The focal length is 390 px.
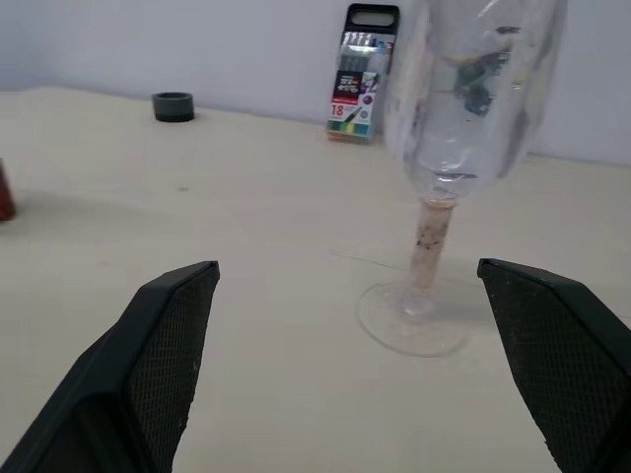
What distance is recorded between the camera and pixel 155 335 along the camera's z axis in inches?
2.58

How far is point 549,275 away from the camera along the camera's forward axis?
8.2 centimetres

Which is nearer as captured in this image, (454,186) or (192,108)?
(454,186)

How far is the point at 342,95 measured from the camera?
578 mm

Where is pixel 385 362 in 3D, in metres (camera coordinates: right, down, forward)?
(0.041, 0.067, 0.207)

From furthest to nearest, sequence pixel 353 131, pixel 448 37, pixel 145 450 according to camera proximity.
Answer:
1. pixel 353 131
2. pixel 448 37
3. pixel 145 450

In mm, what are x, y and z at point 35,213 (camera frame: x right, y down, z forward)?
(-234, -19, 331)

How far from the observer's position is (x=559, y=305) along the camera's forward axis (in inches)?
2.83

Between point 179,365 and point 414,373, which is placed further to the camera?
point 414,373

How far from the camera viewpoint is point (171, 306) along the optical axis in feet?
0.24

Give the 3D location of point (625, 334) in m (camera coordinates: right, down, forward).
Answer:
(0.052, 0.016, 0.064)

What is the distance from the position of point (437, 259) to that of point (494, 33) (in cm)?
12.9

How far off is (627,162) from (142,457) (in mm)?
726

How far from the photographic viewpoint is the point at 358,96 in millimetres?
572

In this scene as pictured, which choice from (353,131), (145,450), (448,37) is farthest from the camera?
(353,131)

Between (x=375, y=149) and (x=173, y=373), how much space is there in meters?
0.53

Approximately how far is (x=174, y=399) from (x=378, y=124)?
0.60 m

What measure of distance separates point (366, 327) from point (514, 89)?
0.15 metres

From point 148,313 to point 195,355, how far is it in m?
0.02

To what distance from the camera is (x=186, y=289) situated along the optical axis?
0.08 meters

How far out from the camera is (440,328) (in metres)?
0.23

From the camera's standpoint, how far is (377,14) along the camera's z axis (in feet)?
1.90

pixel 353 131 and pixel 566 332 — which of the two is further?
pixel 353 131
